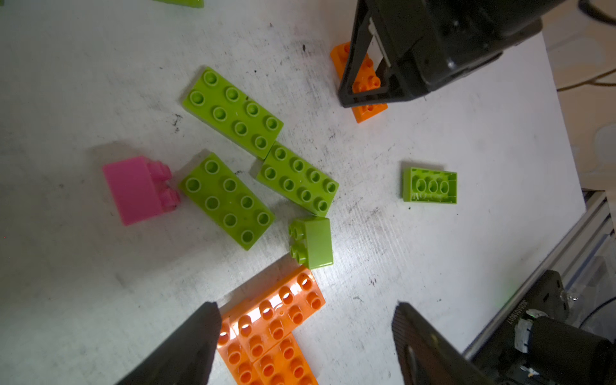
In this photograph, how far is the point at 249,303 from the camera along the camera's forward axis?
0.502 feet

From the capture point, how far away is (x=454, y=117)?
24.4 centimetres

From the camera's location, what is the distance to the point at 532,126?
0.978 ft

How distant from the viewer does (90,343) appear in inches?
5.11

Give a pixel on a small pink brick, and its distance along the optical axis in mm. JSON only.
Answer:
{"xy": [137, 190], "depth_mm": 114}

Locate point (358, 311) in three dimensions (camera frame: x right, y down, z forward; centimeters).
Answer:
(4.7, 10.2, 19.6)

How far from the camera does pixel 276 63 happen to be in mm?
173

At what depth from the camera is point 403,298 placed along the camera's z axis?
214mm

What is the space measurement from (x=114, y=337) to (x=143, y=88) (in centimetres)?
15.0

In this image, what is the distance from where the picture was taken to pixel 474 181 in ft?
0.833

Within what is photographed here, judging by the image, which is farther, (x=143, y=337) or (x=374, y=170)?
(x=374, y=170)

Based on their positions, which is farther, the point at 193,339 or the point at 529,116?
the point at 529,116

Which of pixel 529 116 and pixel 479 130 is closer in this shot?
pixel 479 130

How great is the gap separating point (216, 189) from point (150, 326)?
0.307ft

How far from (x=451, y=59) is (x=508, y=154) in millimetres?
258

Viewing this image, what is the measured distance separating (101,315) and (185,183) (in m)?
0.091

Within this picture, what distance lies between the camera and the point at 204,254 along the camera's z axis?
0.152 meters

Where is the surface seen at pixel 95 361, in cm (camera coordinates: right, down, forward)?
(-12.9, 9.7, 13.0)
